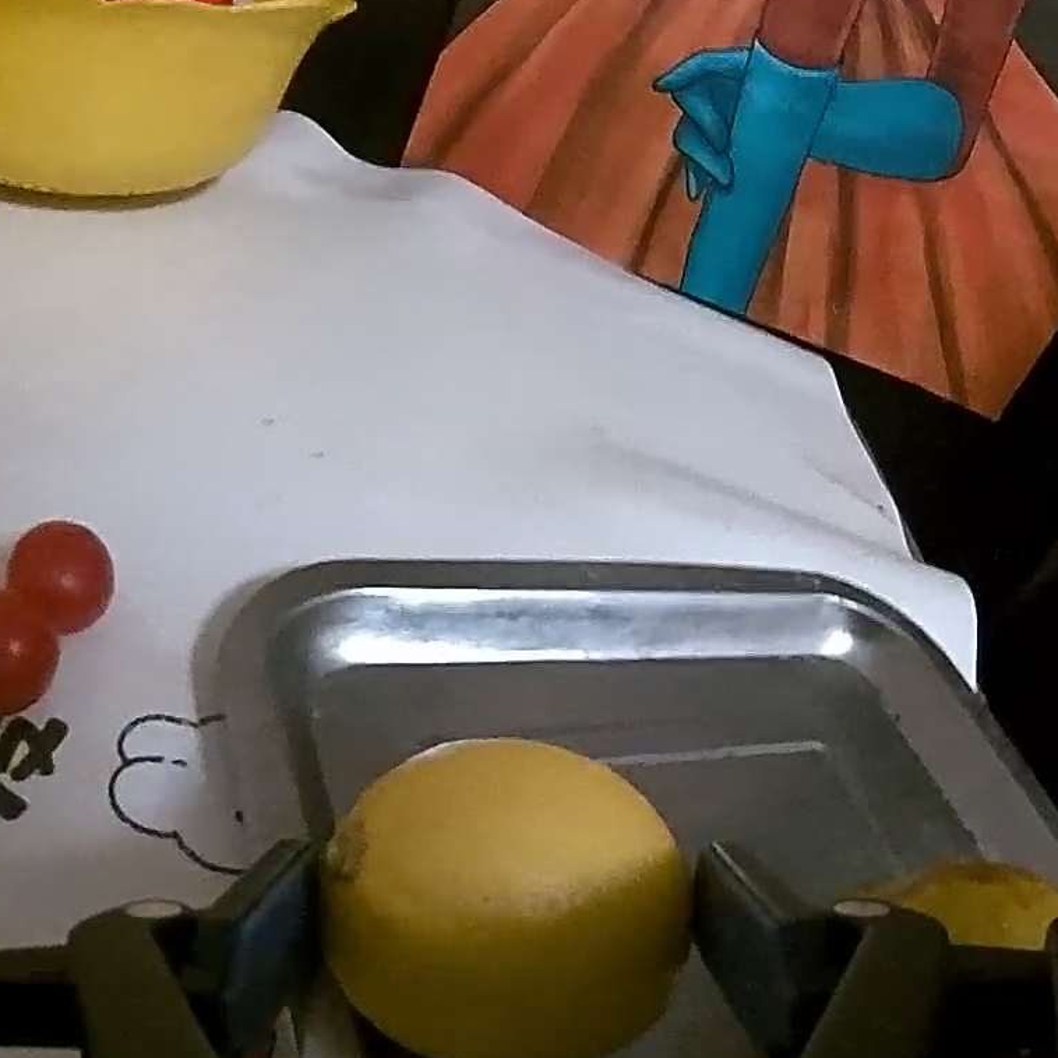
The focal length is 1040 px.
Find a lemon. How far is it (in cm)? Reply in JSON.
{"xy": [507, 923], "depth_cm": 12.9}
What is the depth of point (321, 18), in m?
0.345
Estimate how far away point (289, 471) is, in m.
0.288
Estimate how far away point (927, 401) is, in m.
0.893
